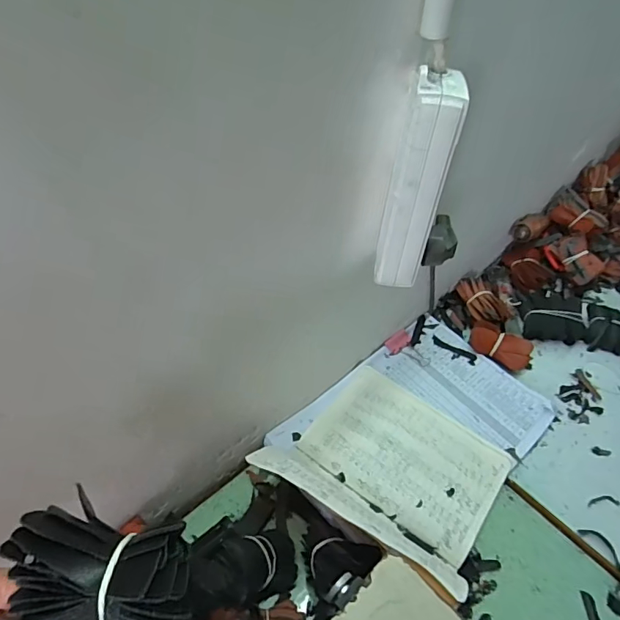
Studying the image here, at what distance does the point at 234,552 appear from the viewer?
1.369 ft

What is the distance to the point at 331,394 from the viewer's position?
1.910 ft

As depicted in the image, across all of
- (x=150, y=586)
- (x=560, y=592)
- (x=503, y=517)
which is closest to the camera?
(x=150, y=586)

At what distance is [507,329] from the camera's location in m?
0.684

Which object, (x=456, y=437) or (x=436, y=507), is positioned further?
(x=456, y=437)

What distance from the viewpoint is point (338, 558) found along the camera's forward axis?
412mm

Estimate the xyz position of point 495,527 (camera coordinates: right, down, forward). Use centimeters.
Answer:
(20.0, 23.5, 50.5)

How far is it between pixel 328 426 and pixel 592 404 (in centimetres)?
34.9

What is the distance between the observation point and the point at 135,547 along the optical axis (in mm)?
213

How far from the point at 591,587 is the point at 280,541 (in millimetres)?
316

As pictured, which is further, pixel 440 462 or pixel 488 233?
pixel 488 233

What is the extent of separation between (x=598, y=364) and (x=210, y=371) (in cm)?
54.5

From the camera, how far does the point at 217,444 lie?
0.482 metres

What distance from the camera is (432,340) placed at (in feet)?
2.115

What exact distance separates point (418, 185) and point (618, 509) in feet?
1.485

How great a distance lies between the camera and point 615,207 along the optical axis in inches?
30.30

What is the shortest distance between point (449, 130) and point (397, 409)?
0.356 metres

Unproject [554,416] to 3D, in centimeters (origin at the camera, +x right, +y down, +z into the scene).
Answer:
(29.6, 12.9, 56.5)

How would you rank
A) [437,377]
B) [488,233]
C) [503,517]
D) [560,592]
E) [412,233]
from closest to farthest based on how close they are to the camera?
[412,233] → [560,592] → [503,517] → [437,377] → [488,233]

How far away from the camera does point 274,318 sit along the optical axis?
1.399 ft

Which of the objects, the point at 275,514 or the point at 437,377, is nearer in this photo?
the point at 275,514

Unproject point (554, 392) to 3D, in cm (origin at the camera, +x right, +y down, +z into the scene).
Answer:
(32.3, 10.9, 61.6)

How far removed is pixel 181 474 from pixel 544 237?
65.4cm
